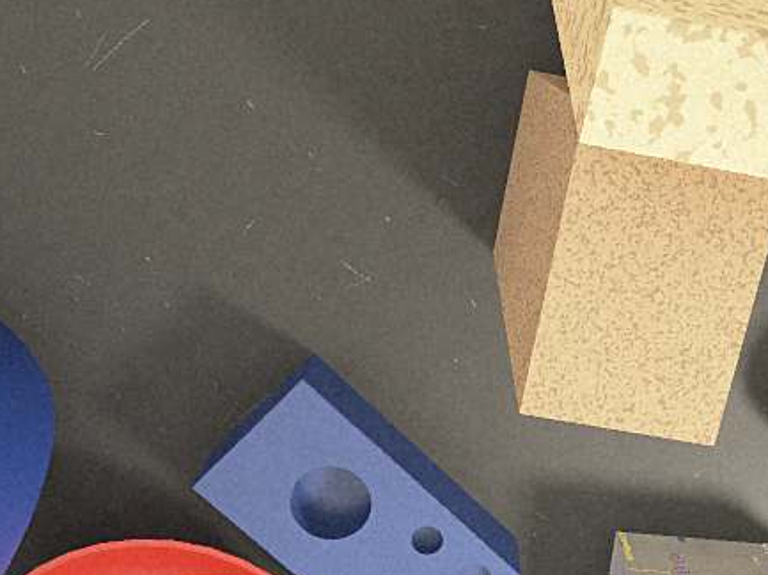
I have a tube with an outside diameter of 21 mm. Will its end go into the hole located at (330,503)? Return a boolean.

true

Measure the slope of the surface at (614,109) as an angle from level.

14°

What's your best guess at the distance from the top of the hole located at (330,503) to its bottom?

13 mm

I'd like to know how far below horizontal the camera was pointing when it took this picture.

74°

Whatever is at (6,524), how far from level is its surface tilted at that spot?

86°

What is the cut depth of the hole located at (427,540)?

6 mm

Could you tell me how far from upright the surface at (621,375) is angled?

90°

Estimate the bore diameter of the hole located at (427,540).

14 mm

